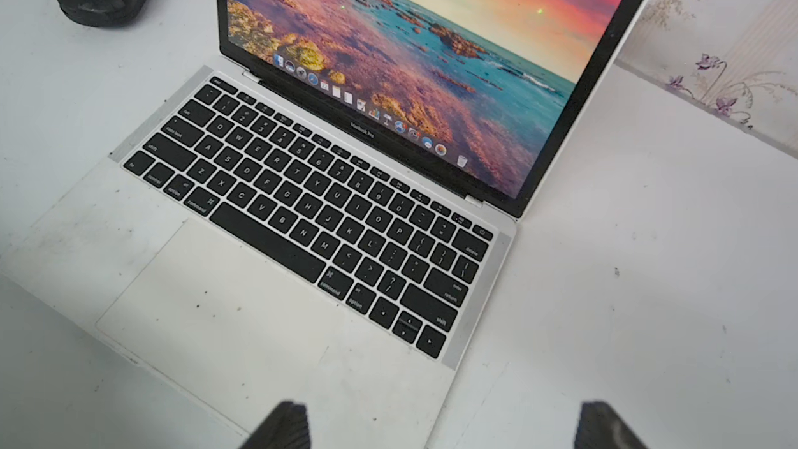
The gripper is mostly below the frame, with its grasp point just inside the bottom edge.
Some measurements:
**Question:** How far in front of the end effector tip, along its axis, is the laptop near (280, 244) (millimeters)?
**Answer:** 202 millimetres

**Question:** Do we move right or left to line up with the laptop near (280, 244)?
**Answer:** left

